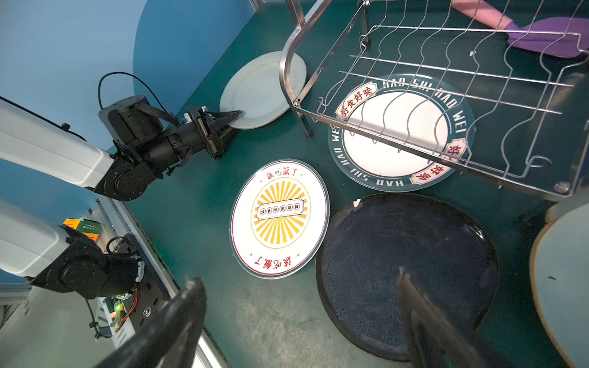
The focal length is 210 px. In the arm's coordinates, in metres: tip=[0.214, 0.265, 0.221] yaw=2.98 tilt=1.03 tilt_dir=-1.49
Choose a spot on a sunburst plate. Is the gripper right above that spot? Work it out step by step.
Sunburst plate: at (280, 216)
Going straight down, the gripper lands at: (354, 290)
Gap right in the picture: about -0.105 m
Gap up in the picture: about 0.101 m
Picture right, in the arm's axes = (cos(yaw), sin(yaw)) = (cos(2.98), sin(2.98)) = (-0.987, 0.161)
Picture up, in the arm's axes = (-sin(yaw), cos(yaw)) = (-0.161, -0.987)
Move = gap right * picture right + gap up * picture up = -0.105 * (-0.987, 0.161) + 0.101 * (-0.161, -0.987) = (0.087, -0.117) m
Target = tip + move = (0.214, 0.265) + (0.087, -0.117) = (0.301, 0.148) m
Length of the move = sqrt(0.087^2 + (-0.117)^2) = 0.146 m
Lined up (within 0.02 m)? 0.146 >= 0.02, so no
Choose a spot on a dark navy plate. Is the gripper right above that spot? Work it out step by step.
Dark navy plate: at (380, 251)
Going straight down, the gripper lands at: (354, 290)
Gap right in the picture: about 0.040 m
Gap up in the picture: about 0.041 m
Picture right, in the arm's axes = (cos(yaw), sin(yaw)) = (cos(2.98), sin(2.98)) = (-0.987, 0.161)
Picture up, in the arm's axes = (-sin(yaw), cos(yaw)) = (-0.161, -0.987)
Move = gap right * picture right + gap up * picture up = 0.040 * (-0.987, 0.161) + 0.041 * (-0.161, -0.987) = (-0.046, -0.034) m
Target = tip + move = (0.214, 0.265) + (-0.046, -0.034) = (0.168, 0.231) m
Length of the move = sqrt((-0.046)^2 + (-0.034)^2) = 0.057 m
Lined up (within 0.02 m)? 0.057 >= 0.02, so no
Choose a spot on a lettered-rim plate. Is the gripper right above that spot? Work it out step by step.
Lettered-rim plate: at (382, 156)
Going straight down, the gripper lands at: (354, 290)
Gap right in the picture: about 0.067 m
Gap up in the picture: about 0.166 m
Picture right, in the arm's axes = (cos(yaw), sin(yaw)) = (cos(2.98), sin(2.98)) = (-0.987, 0.161)
Picture up, in the arm's axes = (-sin(yaw), cos(yaw)) = (-0.161, -0.987)
Move = gap right * picture right + gap up * picture up = 0.067 * (-0.987, 0.161) + 0.166 * (-0.161, -0.987) = (-0.093, -0.153) m
Target = tip + move = (0.214, 0.265) + (-0.093, -0.153) = (0.121, 0.112) m
Length of the move = sqrt((-0.093)^2 + (-0.153)^2) = 0.179 m
Lined up (within 0.02 m)? 0.179 >= 0.02, so no
